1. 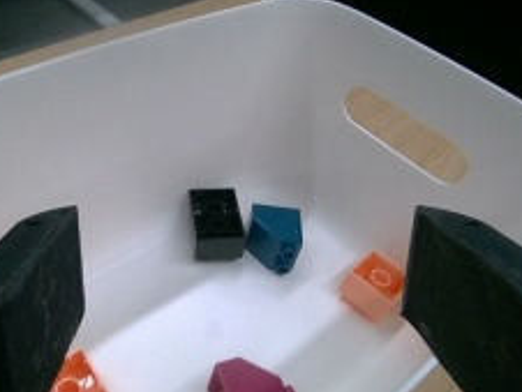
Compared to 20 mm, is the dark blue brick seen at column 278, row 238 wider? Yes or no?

yes

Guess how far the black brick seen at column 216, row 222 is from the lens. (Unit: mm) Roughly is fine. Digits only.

323

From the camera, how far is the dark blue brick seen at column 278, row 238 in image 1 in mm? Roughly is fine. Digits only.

308

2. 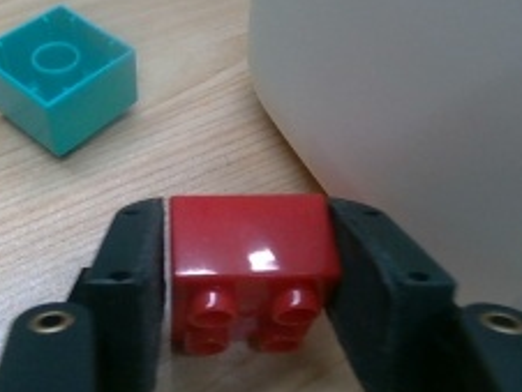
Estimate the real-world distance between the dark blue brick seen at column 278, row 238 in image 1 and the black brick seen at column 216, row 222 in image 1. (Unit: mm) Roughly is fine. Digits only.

42

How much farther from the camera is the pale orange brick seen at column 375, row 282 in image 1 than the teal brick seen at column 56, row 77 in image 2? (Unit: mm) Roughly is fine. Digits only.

171

